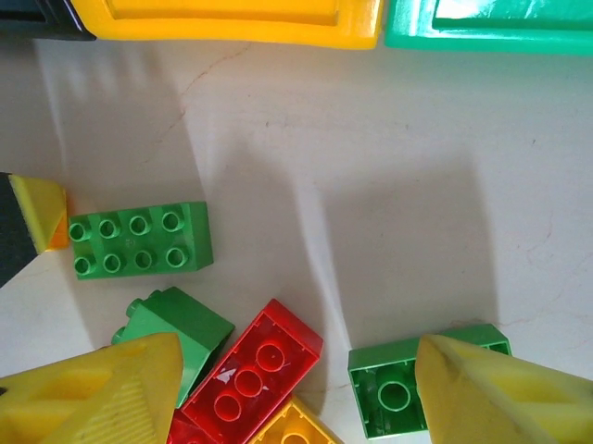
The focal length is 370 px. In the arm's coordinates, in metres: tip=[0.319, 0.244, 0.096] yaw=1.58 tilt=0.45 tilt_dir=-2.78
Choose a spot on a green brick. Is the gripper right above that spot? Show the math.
Green brick: pixel (384, 398)
Where the gripper would land: (326, 285)
Error right in the picture ≈ 0.026 m
Error up in the picture ≈ -0.042 m
Picture right, in the arm's axes = (cos(yaw), sin(yaw)) = (cos(1.58), sin(1.58)) = (-0.009, 1.000)
Picture up, in the arm's axes = (-sin(yaw), cos(yaw)) = (-1.000, -0.009)
Move = error right · picture right + error up · picture up = 0.026 · (-0.009, 1.000) + (-0.042) · (-1.000, -0.009) = (0.042, 0.026) m
New position = tip + move = (0.319, 0.244) + (0.042, 0.026) = (0.361, 0.270) m
Distance to move = √(0.042² + 0.026²) = 0.049 m
Lined up (within 0.02 m)? 0.049 ≥ 0.02, so no
